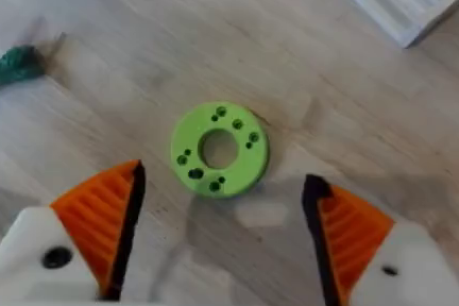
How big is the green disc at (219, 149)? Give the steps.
Real size ≈ 8.7 cm
Edges: (171, 149), (268, 149)
Size in pixels = 268 - 171 = 97 px
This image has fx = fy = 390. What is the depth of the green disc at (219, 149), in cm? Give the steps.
Depth = focal length * real size / size in pixels = 390 * 8.7 / 97 = 35.0 cm
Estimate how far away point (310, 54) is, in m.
0.367
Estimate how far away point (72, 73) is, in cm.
39.4
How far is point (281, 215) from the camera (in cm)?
35.6
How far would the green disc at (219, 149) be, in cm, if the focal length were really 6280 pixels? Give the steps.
Depth = focal length * real size / size in pixels = 6280 * 8.7 / 97 = 563.3 cm
